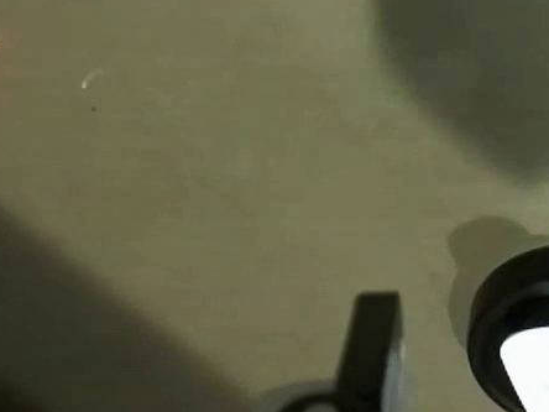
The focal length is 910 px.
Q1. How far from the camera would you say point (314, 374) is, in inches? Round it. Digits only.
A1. 18

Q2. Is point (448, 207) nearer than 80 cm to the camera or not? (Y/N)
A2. Y

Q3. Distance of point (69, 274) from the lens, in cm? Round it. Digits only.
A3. 46

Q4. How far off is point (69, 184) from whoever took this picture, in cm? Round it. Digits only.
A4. 43

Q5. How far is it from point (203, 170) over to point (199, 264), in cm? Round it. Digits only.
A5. 5

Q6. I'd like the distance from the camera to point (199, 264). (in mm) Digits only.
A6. 432

